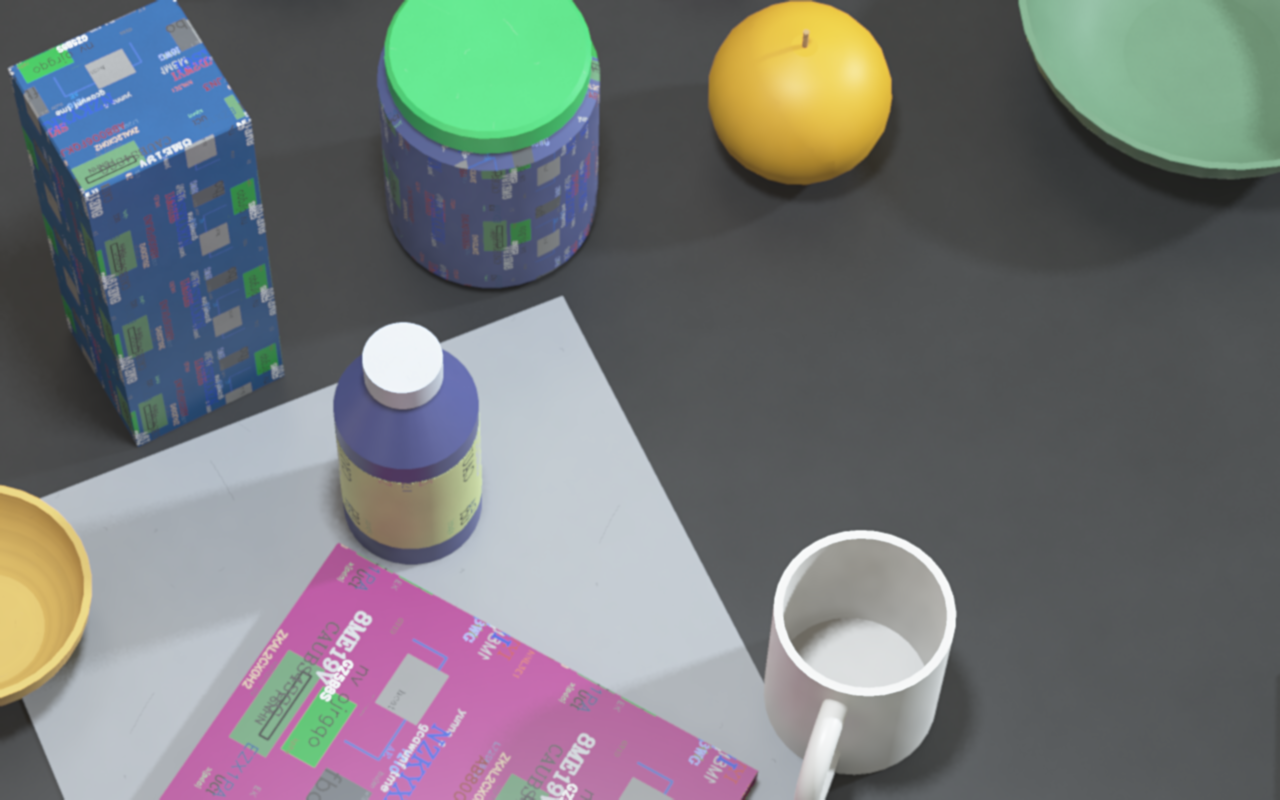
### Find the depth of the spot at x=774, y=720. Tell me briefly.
The depth of the spot at x=774, y=720 is 1.43 m.

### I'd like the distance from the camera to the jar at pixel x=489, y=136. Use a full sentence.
The estimated depth of the jar at pixel x=489, y=136 from the camera is 1.43 m.

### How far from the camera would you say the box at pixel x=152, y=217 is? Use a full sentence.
The distance between the camera and the box at pixel x=152, y=217 comes out to 1.35 m.

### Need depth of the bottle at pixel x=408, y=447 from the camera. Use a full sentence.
The bottle at pixel x=408, y=447 lies at roughly 1.39 m from the camera.

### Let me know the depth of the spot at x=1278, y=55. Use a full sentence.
The spot at x=1278, y=55 appears at a camera distance of 1.59 m.

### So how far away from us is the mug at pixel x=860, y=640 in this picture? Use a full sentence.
From the look of it, the mug at pixel x=860, y=640 is 1.45 m from the camera.

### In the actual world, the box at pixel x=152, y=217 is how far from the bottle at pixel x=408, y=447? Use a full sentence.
The box at pixel x=152, y=217 and the bottle at pixel x=408, y=447 are 0.13 m apart.

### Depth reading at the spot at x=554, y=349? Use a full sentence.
The distance from the camera to the spot at x=554, y=349 is 1.52 m.

